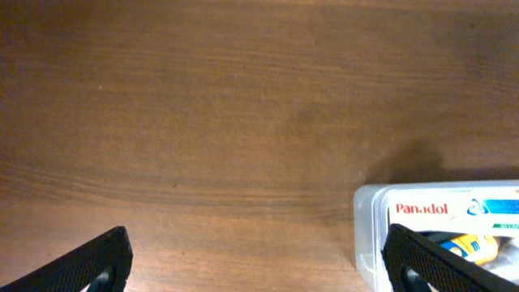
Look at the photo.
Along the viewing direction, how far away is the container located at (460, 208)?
Looks like 10.6 inches.
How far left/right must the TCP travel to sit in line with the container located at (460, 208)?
8.1 inches right, more or less.
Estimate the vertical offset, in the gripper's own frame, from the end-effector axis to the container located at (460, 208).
The gripper should go 4.0 inches down.
